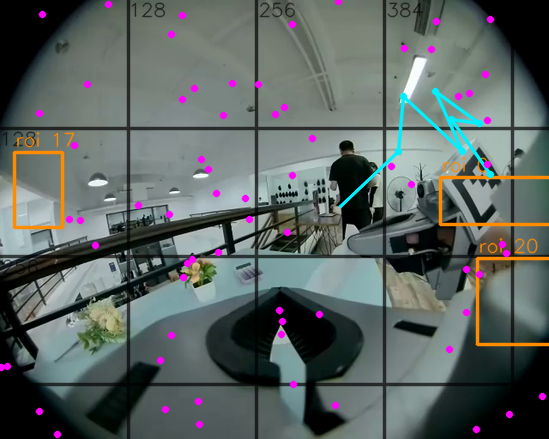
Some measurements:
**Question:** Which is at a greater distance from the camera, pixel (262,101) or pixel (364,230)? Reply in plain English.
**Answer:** It's pixel (262,101).

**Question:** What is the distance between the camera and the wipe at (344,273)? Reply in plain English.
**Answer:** It's roughly 0.17 m from the lens.

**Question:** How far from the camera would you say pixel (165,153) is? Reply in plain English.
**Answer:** Its depth is about 3.25 m.

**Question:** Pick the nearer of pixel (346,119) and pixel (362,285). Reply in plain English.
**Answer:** Pixel (362,285), it seems.

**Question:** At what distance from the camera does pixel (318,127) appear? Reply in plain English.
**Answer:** It's 2.83 m away.

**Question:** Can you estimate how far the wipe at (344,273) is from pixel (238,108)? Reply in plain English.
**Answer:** roughly 3.82 m

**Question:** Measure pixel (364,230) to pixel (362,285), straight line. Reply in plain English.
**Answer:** About 0.34 m apart.

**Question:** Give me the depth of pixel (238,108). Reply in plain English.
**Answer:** Somewhere near 2.50 m.

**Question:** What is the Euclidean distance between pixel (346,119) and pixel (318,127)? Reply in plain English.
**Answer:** My estimate is 0.73 m.

